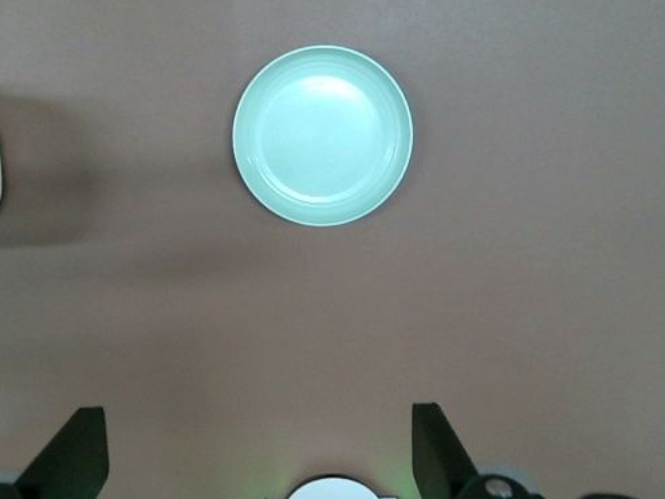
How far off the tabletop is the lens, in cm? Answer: approximately 59.5 cm
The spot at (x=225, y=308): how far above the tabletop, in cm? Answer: approximately 0.0 cm
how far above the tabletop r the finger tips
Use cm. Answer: approximately 45.9 cm
